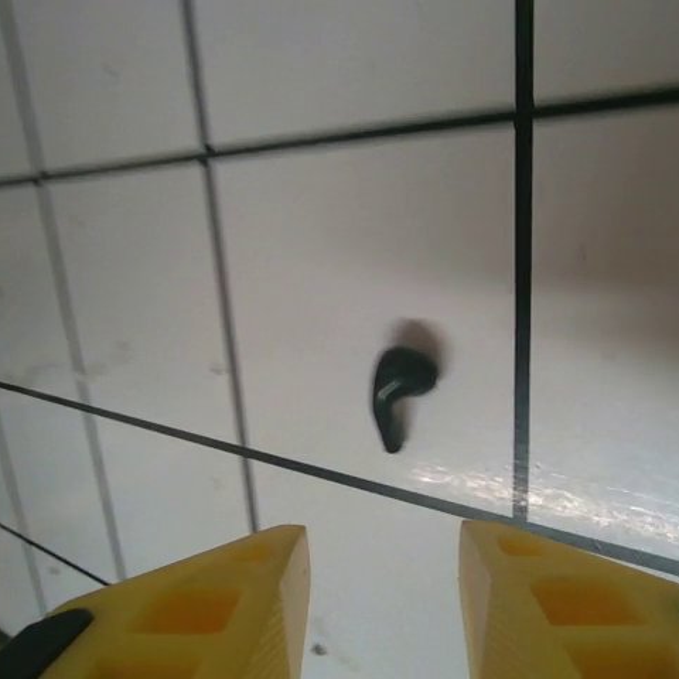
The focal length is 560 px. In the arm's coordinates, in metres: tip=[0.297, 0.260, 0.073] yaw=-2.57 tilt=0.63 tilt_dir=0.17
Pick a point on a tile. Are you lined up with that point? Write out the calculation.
Tile: at (313, 64)
Spot straight below the gripper: (510, 436)
Offset right in the picture ≈ -0.054 m
Offset up in the picture ≈ 0.093 m
Picture right, in the arm's axes = (cos(yaw), sin(yaw)) = (cos(-2.57), sin(-2.57)) = (-0.841, -0.541)
Picture up, in the arm's axes = (-sin(yaw), cos(yaw)) = (0.541, -0.841)
Move = offset right · picture right + offset up · picture up = -0.054 · (-0.841, -0.541) + 0.093 · (0.541, -0.841) = (0.096, -0.049) m
Target = tip + move = (0.297, 0.260) + (0.096, -0.049) = (0.393, 0.211) m
Length of the move = √(0.096² + (-0.049)²) = 0.108 m
Lined up (within 0.02 m)? 0.108 ≥ 0.02, so no
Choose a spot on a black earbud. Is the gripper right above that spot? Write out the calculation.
Black earbud: at (405, 371)
Spot straight below the gripper: (510, 436)
Offset right in the picture ≈ -0.028 m
Offset up in the picture ≈ 0.014 m
Picture right, in the arm's axes = (cos(yaw), sin(yaw)) = (cos(-2.57), sin(-2.57)) = (-0.841, -0.541)
Picture up, in the arm's axes = (-sin(yaw), cos(yaw)) = (0.541, -0.841)
Move = offset right · picture right + offset up · picture up = -0.028 · (-0.841, -0.541) + 0.014 · (0.541, -0.841) = (0.031, 0.003) m
Target = tip + move = (0.297, 0.260) + (0.031, 0.003) = (0.328, 0.263) m
Length of the move = √(0.031² + 0.003²) = 0.031 m
Lined up (within 0.02 m)? 0.031 ≥ 0.02, so no
